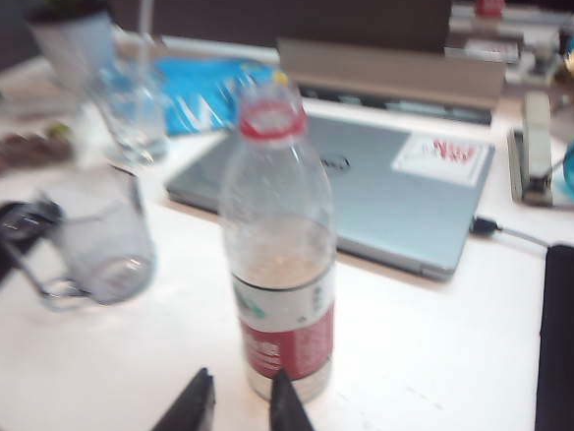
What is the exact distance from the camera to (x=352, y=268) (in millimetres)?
414

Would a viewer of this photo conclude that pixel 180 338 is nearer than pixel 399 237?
Yes

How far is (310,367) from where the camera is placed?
28.8 cm

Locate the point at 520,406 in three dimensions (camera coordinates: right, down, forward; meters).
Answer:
(0.157, 0.129, 0.303)

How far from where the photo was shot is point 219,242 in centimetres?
45.3

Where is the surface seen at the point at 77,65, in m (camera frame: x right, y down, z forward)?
(-0.346, -0.247, 0.738)

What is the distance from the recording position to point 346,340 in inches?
13.89

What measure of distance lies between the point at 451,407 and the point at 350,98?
1.658 ft

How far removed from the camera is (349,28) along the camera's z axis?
2.420 feet

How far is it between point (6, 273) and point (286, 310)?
320mm

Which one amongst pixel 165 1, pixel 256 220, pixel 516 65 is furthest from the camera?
pixel 165 1

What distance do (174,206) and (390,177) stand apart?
9.59 inches

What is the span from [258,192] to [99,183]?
0.24m

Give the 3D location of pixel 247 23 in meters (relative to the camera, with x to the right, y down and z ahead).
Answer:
(-0.074, -0.355, 0.826)

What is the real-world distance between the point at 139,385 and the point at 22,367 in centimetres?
10.0

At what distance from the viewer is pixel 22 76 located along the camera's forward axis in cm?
85.9

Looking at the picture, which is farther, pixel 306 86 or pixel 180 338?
pixel 306 86

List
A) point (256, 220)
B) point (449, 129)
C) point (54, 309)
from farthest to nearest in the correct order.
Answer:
1. point (449, 129)
2. point (54, 309)
3. point (256, 220)

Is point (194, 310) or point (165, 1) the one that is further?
point (165, 1)

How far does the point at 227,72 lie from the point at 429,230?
0.46 meters

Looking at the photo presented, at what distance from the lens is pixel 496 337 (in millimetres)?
348

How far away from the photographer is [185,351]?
1.159 ft

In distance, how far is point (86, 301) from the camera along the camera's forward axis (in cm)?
40.0
